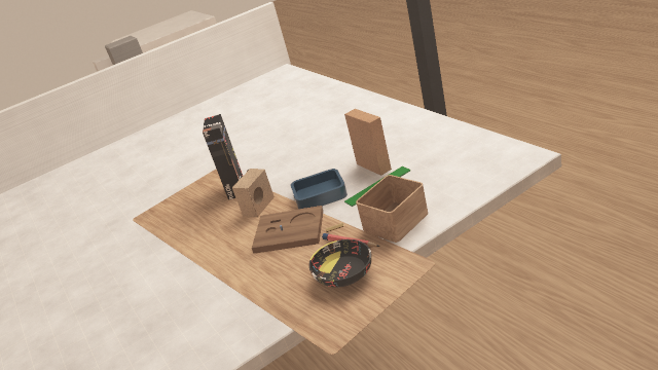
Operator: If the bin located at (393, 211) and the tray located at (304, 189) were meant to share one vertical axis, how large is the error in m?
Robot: 0.19 m.
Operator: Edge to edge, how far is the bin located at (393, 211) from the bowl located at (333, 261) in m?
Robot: 0.05 m.
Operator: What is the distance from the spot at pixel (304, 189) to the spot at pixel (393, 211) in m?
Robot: 0.27 m.
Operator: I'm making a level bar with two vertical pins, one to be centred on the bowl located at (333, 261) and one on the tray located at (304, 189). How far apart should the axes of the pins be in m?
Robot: 0.25 m.
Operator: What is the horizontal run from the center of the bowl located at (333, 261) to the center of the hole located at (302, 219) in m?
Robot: 0.17 m.
